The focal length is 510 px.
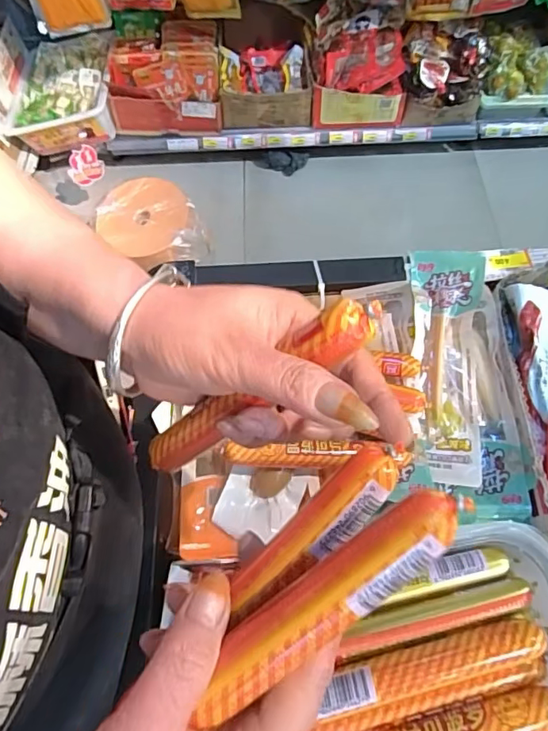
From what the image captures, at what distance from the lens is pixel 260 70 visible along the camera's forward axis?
1.458 meters

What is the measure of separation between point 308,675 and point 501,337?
38.6cm

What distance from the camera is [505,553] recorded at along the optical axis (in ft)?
1.153

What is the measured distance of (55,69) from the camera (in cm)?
151.9

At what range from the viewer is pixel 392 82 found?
1337 mm

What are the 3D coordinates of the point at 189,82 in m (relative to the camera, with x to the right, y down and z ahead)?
(-0.236, -0.798, 1.365)

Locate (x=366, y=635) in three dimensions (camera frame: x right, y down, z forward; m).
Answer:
(0.059, 0.165, 0.334)

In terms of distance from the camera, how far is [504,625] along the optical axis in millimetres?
327

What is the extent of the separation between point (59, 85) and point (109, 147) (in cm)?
21.3

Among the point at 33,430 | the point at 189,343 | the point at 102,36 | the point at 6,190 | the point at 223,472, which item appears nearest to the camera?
the point at 189,343

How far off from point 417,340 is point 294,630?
1.167 feet

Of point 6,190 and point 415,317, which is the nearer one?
point 6,190

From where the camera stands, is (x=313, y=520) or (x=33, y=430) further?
(x=33, y=430)

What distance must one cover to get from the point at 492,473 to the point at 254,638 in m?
0.335

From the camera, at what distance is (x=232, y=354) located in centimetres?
22.2

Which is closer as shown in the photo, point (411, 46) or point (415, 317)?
point (415, 317)

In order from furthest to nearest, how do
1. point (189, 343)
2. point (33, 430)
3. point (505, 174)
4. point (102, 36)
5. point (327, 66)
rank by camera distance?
point (505, 174)
point (102, 36)
point (327, 66)
point (33, 430)
point (189, 343)

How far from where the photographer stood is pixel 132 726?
0.192 m

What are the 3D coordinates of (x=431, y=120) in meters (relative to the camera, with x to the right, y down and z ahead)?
(0.479, -0.750, 1.442)

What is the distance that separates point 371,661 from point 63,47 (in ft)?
5.912

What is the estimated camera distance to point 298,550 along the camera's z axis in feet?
0.751

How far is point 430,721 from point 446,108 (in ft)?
4.928

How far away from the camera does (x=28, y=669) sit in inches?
10.37
